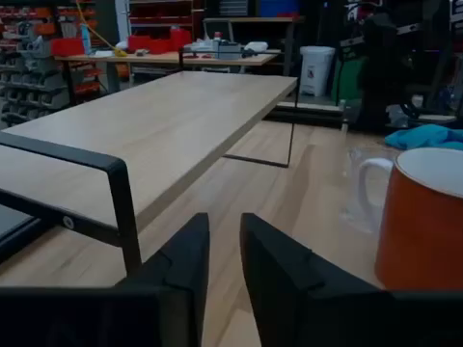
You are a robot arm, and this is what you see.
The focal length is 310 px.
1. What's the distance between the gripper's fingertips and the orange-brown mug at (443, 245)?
218 mm.
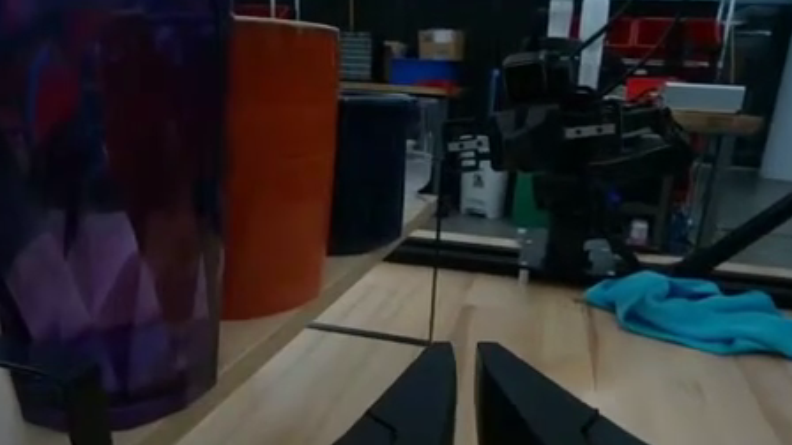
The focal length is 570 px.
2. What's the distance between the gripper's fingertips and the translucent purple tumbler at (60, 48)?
114 mm.
